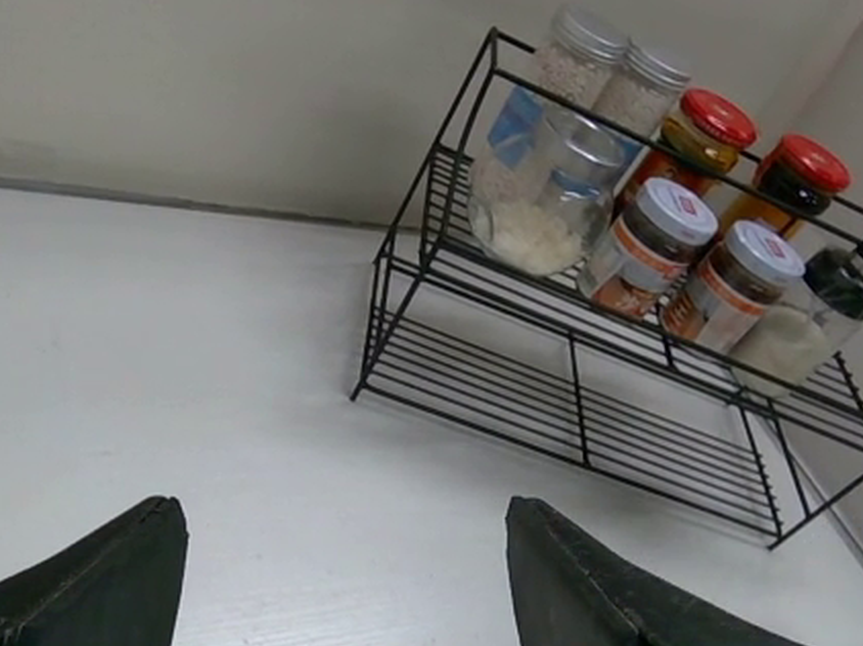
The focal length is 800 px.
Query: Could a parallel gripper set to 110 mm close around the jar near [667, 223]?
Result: Yes.
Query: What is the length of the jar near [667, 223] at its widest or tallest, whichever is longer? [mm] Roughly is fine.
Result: 99
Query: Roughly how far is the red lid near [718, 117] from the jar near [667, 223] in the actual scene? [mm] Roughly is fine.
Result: 128
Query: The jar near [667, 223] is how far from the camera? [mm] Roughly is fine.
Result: 546
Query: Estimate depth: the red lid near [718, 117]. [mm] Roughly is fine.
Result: 604
